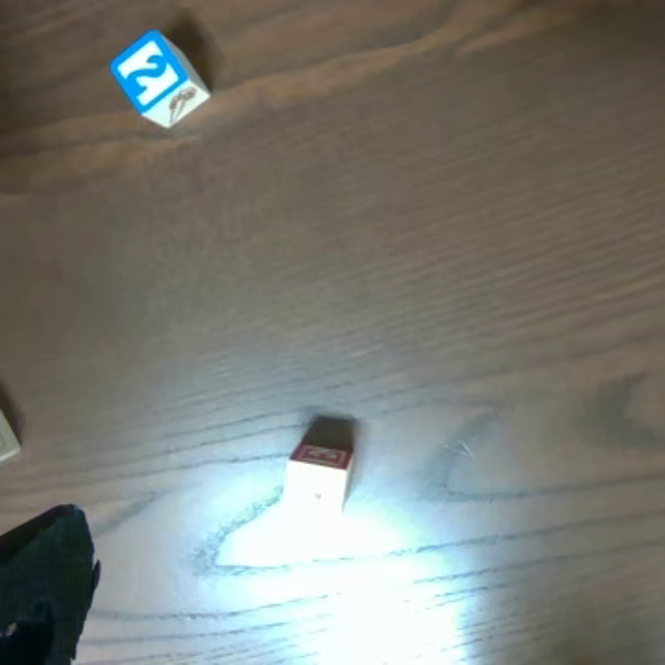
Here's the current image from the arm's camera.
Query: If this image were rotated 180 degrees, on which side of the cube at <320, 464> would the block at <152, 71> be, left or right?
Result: right
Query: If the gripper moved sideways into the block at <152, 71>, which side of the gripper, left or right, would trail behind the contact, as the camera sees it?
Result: right
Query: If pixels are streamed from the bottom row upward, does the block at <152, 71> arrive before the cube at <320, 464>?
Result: no
